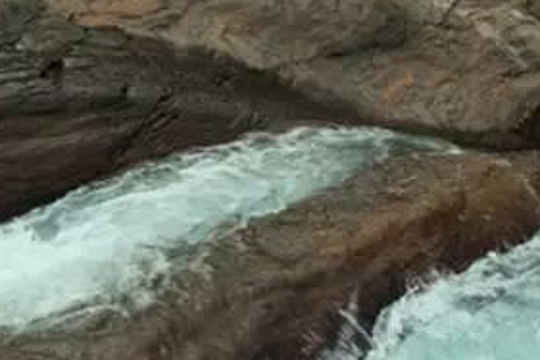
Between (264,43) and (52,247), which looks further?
(264,43)

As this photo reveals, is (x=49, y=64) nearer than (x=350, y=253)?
No

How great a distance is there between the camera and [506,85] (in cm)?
878

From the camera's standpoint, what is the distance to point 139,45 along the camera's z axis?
28.9ft

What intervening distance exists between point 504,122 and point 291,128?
1.43 metres

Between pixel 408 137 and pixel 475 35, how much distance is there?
1154mm

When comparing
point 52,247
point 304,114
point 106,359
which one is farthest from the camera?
point 304,114

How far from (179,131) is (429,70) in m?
1.80

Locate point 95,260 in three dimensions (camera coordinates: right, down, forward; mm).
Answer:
(-900, 417, 6860)

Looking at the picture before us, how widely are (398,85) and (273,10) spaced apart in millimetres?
1042

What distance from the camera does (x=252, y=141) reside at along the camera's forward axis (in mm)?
8341

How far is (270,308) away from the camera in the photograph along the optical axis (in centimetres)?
628

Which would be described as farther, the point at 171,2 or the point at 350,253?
the point at 171,2

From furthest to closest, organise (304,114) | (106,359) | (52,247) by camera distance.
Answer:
(304,114) → (52,247) → (106,359)

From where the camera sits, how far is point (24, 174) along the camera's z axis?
805cm

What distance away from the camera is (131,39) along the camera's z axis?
8.82 meters

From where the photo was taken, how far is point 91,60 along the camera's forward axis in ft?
28.0

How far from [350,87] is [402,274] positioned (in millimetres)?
2316

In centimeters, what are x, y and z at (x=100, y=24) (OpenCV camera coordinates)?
(-113, -105, 890)

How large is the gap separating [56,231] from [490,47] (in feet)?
11.0

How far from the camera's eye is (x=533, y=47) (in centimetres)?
898

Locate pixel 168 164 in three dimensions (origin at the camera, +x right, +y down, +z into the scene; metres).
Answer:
(-0.63, -0.10, 8.16)

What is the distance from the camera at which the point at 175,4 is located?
9.08 meters
